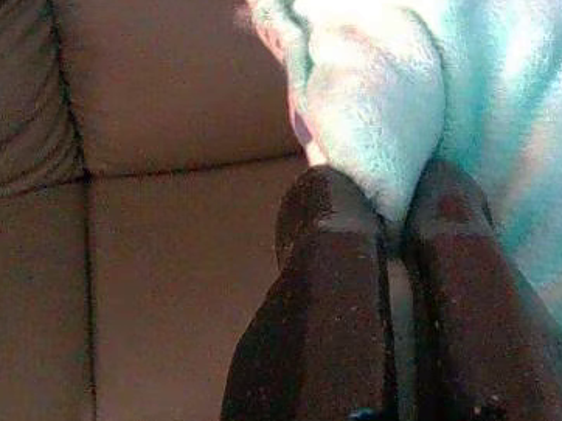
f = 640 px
Query: Where along the depth axis is the pinched fabric located at column 373, row 137, counting from the camera in inches?
Result: The camera is 3.4 in from the pinched fabric located at column 373, row 137.
Query: what depth is the surface at column 83, row 351 at
Answer in inches.
Result: Roughly 20.6 in.
Query: Which one is closer up, the surface at column 146, row 395 or the surface at column 468, row 109?
Result: Should be the surface at column 468, row 109.
Query: How far is the surface at column 492, row 69 from me, looking through this camera in inches?
Result: That's 4.1 in.
